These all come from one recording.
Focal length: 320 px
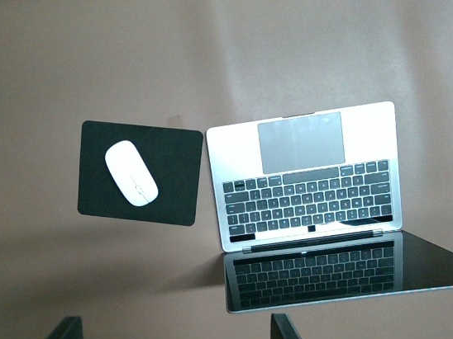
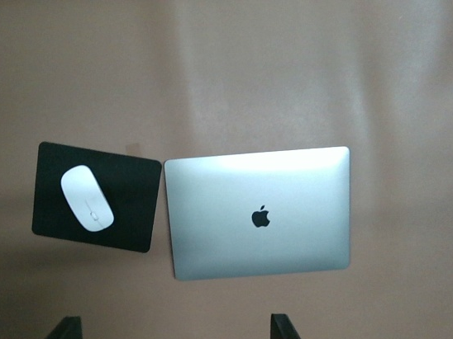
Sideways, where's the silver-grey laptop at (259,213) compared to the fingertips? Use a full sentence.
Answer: With respect to the gripper tips, the lateral displacement of the silver-grey laptop at (259,213) is 112 millimeters right.
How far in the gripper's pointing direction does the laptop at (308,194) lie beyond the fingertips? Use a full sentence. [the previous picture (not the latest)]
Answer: For the fingertips to be even with the laptop at (308,194), the arm must advance 370 millimeters.
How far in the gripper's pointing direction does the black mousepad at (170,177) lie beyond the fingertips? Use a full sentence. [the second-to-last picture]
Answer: The gripper's remaining advance to be level with the black mousepad at (170,177) is 385 millimeters.
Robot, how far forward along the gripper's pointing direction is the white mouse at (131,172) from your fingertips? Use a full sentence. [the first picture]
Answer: The approach depth from the fingertips to the white mouse at (131,172) is about 364 millimeters.
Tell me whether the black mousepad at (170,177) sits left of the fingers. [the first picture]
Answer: Yep
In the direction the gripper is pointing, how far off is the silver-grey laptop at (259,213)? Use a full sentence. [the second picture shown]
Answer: Along the tool axis, the silver-grey laptop at (259,213) sits beyond the tool tip by 375 millimeters.
